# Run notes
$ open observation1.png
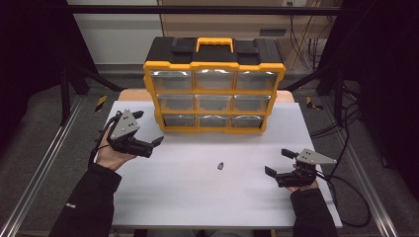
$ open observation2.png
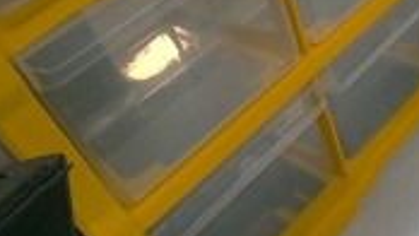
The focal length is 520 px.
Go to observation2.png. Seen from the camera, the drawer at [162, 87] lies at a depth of 21.6 cm.
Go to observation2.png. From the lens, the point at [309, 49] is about 26.2 cm away.
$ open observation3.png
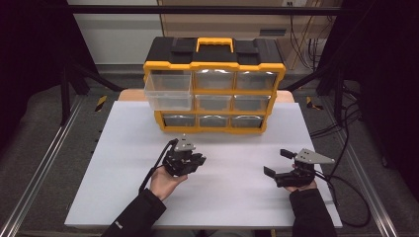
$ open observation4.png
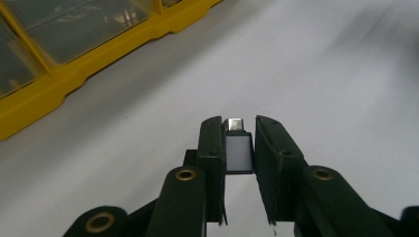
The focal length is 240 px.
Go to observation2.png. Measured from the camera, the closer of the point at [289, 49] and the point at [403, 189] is the point at [289, 49].
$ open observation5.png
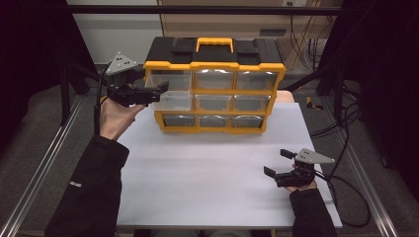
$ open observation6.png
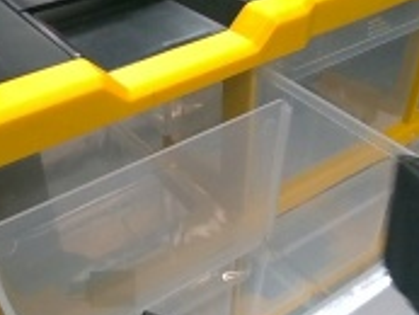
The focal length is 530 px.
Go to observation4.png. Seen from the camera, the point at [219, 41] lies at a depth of 27.5 cm.
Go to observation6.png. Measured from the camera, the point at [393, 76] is 28.1 cm away.
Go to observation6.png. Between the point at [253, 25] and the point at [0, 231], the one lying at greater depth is the point at [253, 25].
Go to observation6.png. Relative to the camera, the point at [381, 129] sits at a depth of 30.1 cm.
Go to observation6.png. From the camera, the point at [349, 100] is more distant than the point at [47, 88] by 12.5 cm.
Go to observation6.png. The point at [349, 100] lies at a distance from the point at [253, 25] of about 10.0 cm.
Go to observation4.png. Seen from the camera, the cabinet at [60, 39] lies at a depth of 19.7 cm.
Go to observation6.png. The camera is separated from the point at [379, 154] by 16.6 cm.
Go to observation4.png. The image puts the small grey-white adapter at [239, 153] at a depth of 9.1 cm.
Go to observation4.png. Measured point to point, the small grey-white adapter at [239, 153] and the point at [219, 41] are 20.9 cm apart.
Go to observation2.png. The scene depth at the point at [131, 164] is 21.7 cm.
